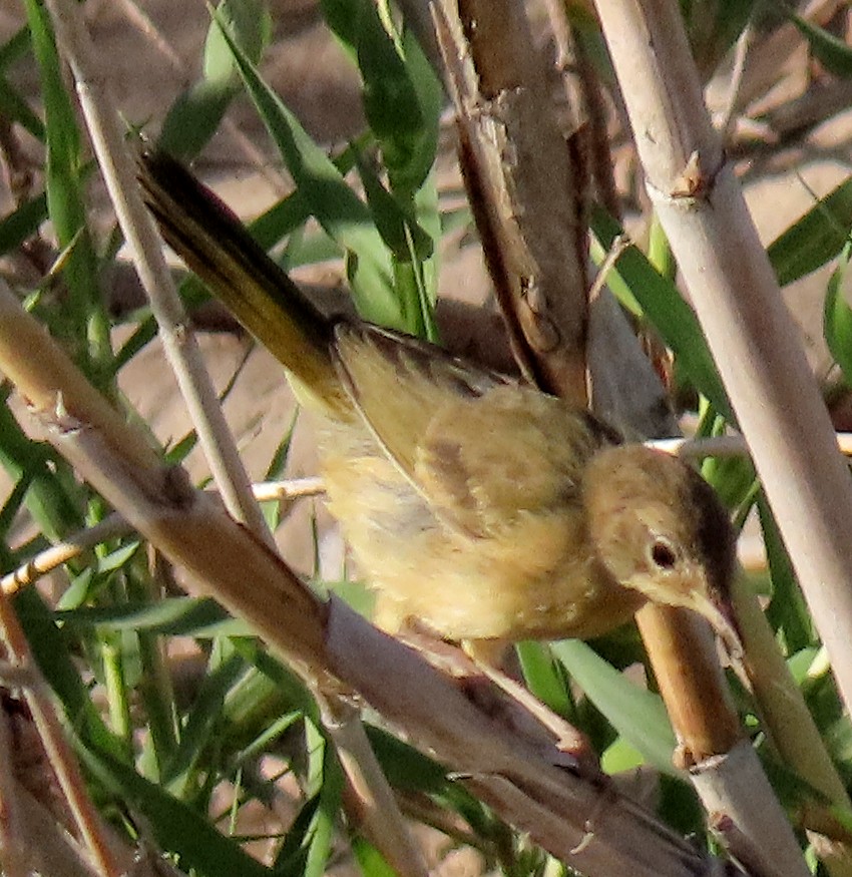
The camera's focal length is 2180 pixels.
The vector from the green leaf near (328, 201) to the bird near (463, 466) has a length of 5.3 centimetres.
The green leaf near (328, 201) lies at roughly 29.3 centimetres from the camera.
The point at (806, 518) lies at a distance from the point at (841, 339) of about 6.8 centimetres.
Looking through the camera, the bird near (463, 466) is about 32.7 centimetres away.
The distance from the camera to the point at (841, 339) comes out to 27.6 centimetres.
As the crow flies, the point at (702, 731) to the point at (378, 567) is 8.6 centimetres.
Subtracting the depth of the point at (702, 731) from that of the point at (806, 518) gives -3.8 centimetres.
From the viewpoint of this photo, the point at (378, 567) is 32.7 centimetres away.
